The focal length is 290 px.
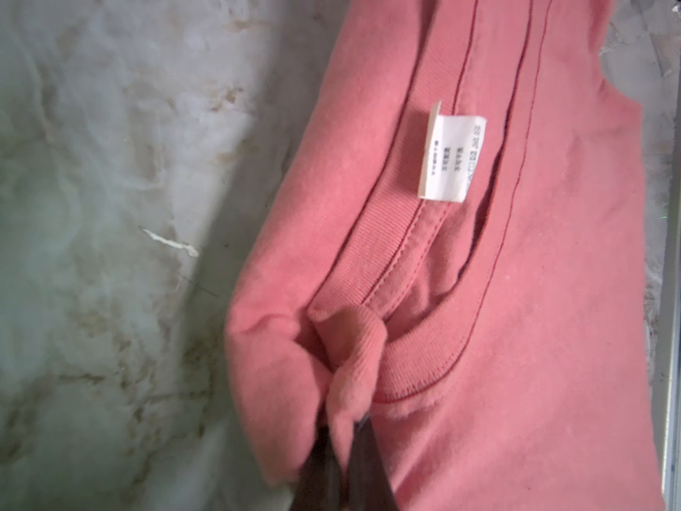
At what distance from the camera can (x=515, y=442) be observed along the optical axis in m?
0.108

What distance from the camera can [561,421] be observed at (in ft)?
0.397

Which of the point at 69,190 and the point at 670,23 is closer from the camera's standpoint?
the point at 69,190

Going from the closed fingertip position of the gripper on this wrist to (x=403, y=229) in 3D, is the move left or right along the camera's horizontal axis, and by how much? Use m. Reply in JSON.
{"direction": "right", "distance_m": 0.019}

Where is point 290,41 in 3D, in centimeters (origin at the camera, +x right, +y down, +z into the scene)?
(-2.1, -8.6, 12.6)

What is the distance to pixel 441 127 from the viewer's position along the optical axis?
0.099 metres

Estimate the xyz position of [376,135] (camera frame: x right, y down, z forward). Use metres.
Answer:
(0.013, -0.039, 0.102)

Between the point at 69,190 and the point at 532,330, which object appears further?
the point at 532,330

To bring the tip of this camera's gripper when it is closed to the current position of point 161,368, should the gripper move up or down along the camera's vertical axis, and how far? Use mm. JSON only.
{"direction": "up", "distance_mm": 19}

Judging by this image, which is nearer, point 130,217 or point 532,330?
point 130,217

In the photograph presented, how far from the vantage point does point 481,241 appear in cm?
10.9

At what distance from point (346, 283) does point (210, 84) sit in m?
0.087

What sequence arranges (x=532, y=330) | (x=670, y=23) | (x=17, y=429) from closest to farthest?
(x=17, y=429), (x=532, y=330), (x=670, y=23)

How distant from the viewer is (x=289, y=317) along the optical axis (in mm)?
94

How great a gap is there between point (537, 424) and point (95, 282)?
16.9cm

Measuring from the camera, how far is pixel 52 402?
0.081 m

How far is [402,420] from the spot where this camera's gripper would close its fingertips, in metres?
0.020

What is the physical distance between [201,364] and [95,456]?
3.4cm

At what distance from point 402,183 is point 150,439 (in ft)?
0.365

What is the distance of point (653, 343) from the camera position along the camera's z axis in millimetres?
205

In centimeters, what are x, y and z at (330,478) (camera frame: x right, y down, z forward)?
(-0.2, 4.7, 6.3)

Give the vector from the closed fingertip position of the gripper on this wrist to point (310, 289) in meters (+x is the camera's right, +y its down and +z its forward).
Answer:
(-0.013, -0.042, 0.005)

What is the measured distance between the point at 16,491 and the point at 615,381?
24.5cm

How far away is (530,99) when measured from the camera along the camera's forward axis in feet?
0.436

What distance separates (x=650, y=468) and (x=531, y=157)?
0.611 ft

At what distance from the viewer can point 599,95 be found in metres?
0.187

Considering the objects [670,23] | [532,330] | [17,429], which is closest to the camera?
[17,429]
